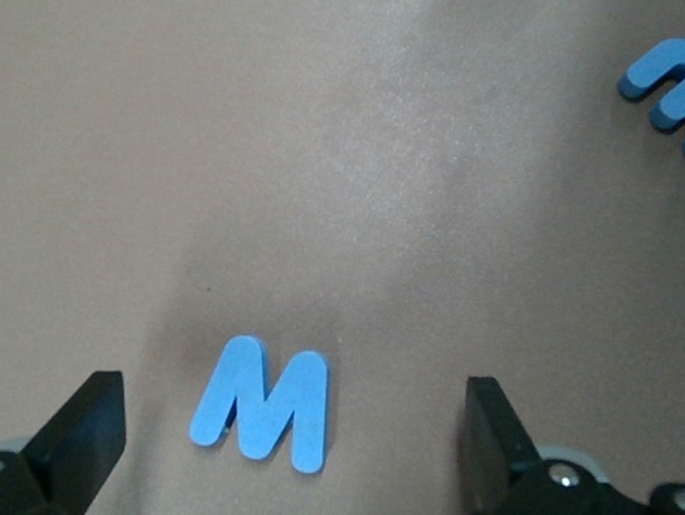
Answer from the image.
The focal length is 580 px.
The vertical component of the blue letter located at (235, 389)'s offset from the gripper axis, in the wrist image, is 0.5cm up.
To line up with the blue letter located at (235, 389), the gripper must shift left.
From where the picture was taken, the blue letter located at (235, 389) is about 16.3cm away.
